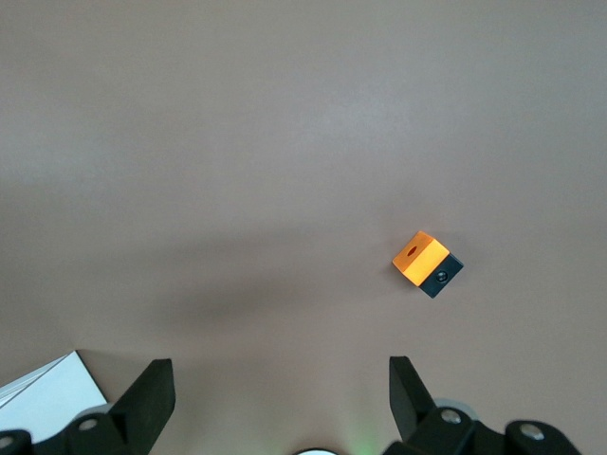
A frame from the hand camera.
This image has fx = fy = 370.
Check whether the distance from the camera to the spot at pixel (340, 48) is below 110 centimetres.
yes

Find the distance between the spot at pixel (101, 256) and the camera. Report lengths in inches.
~24.9 inches

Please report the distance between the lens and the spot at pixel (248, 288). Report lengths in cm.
~64.1 centimetres

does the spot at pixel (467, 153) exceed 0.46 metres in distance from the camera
yes

